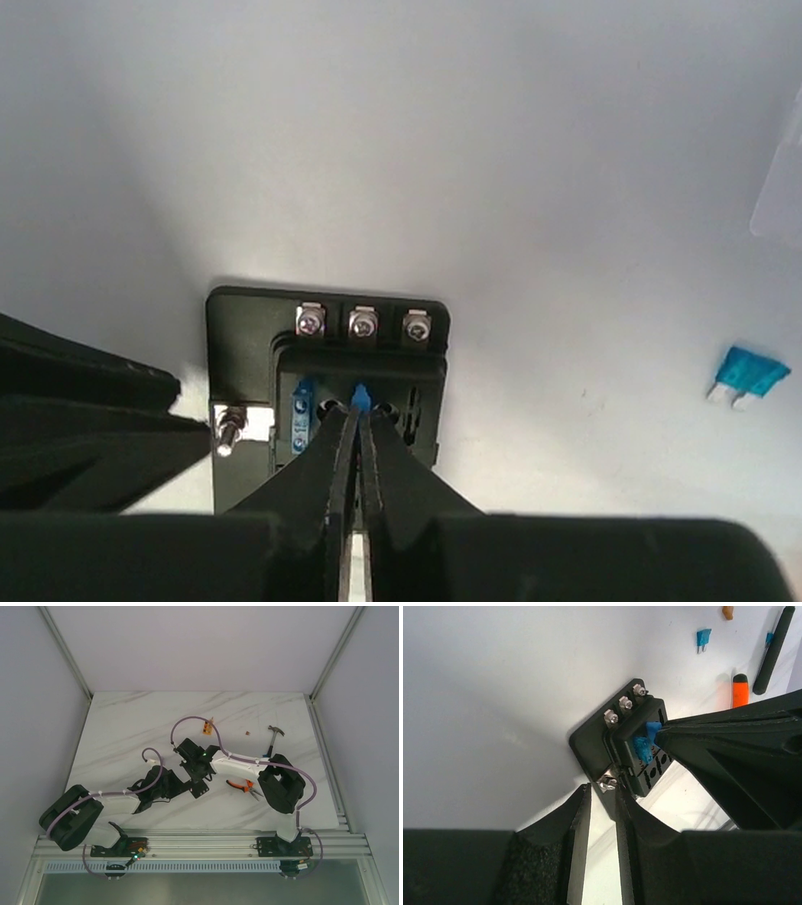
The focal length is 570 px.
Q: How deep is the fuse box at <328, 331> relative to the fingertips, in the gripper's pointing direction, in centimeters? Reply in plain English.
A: Still 2.9 cm.
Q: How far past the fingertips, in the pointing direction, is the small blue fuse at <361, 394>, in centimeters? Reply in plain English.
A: 0.8 cm.
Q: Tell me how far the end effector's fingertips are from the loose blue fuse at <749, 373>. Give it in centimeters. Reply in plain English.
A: Looks like 12.7 cm.
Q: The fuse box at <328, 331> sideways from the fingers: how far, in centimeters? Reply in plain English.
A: From here, 0.6 cm left.
